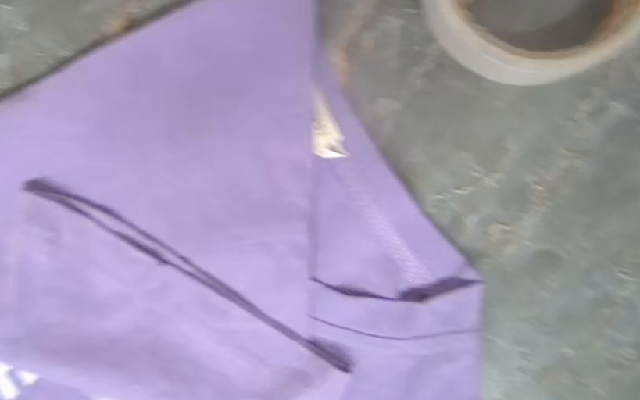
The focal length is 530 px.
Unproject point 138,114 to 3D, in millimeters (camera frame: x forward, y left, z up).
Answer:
(246, 91, 40)

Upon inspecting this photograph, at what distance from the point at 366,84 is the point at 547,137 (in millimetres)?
81

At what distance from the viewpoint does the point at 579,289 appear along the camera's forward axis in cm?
25.1

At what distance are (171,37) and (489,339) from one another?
19.4cm

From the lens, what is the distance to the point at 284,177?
24.7 cm

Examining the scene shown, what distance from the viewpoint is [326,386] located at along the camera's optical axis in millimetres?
248

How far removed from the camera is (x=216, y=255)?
247 millimetres

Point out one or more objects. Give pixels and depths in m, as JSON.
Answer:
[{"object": "tape roll", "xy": [467, 45], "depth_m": 0.230}]

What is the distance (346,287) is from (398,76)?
9.4cm

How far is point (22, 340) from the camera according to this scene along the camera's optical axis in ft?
0.802

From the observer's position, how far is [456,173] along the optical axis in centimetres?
25.0

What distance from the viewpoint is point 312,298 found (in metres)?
0.248

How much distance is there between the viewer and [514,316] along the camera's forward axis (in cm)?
25.0

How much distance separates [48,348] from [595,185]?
25.8 cm

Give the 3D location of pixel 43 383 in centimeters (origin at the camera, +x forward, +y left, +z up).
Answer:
(24.5, 13.4, -8.2)
